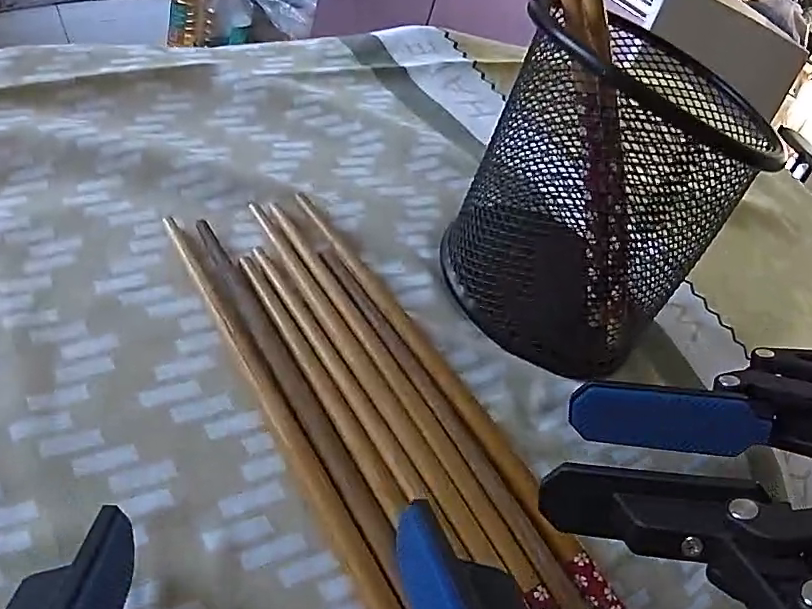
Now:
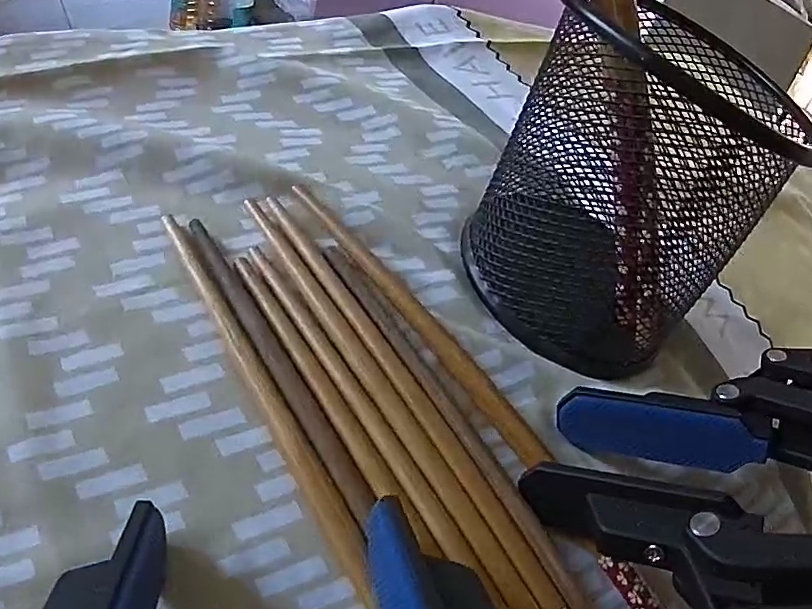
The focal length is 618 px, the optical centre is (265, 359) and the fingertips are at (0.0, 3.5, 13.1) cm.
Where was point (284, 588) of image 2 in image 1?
[266, 562]
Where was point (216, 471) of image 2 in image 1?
[204, 453]
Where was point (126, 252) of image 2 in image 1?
[124, 252]
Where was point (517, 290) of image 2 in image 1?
[491, 293]
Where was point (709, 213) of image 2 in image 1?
[674, 220]
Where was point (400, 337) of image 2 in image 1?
[391, 334]
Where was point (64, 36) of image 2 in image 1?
[67, 50]
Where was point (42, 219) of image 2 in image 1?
[45, 220]
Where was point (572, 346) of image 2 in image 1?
[544, 346]
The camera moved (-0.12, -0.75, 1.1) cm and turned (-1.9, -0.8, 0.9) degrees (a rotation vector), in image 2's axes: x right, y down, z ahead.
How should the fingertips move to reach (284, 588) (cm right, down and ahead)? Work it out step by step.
Same point in image 1: (266, 562)
Lens distortion: small
Without the rotation = (266, 562) rotated by (1.9, 0.8, -0.9) degrees = (278, 539)
Disparity in y = 539 - 588 = -49 px
Pixels from centre = 539 - 359 = 180 px
Depth = (focal length × move down - pixels from centre × move ahead) / disparity = (618 × (-0.75) - 180 × 1.1) / (-49) = (-463.5 - 198) / (-49) = -661.5 / (-49) = 13.5 cm
Right of the camera ≈ 0.4 cm
Down from the camera ≈ 5.3 cm
Offset = (right, down, depth) - fingertips = (0.4, 5.3, 13.5) - (0.0, 3.5, 13.1) = (0.4, 1.8, 0.4) cm
Is that point where the fingertips would close? no
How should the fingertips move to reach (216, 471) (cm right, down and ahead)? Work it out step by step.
Same point in image 1: (204, 453)
Lens distortion: small
Without the rotation = (204, 453) rotated by (1.9, 0.8, -0.9) degrees = (214, 433)
Disparity in y = 433 - 471 = -38 px
Pixels from centre = 433 - 359 = 74 px
Depth = (focal length × move down - pixels from centre × move ahead) / disparity = (618 × (-0.75) - 74 × 1.1) / (-38) = (-463.5 - 81.4) / (-38) = -544.9 / (-38) = 14.3 cm
Right of the camera = (x - centre x) × depth / focal length = (216 - 265) × 14.3 / 618 = -1.1 cm
Down from the camera = (y - centre y) × depth / focal length = (471 - 359) × 14.3 / 618 = 2.6 cm
Offset = (right, down, depth) - fingertips = (-1.1, 2.6, 14.3) - (0.0, 3.5, 13.1) = (-1.1, -0.9, 1.2) cm
Is that point where the fingertips would close? maybe
